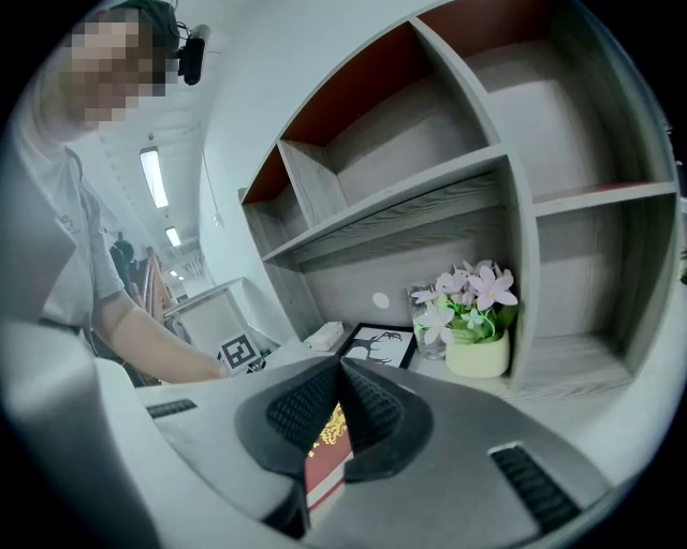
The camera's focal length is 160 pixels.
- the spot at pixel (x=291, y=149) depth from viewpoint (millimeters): 274
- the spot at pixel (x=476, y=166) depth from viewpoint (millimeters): 121
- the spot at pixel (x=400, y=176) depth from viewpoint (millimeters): 268
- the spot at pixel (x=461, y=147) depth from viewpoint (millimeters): 187
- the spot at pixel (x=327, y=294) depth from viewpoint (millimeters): 545
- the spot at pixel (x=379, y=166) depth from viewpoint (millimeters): 286
